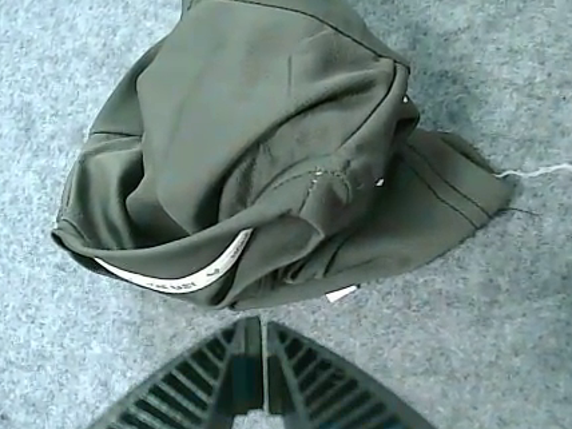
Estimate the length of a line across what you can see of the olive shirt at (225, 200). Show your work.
True span ≈ 13.1 cm
Opposite edges: (135, 284), (391, 50)
Apparent span = √((391 − 135)² + (284 − 50)²) = 347 px
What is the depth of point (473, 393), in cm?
22.5
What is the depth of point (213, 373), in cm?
11.3
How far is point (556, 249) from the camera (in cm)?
22.5
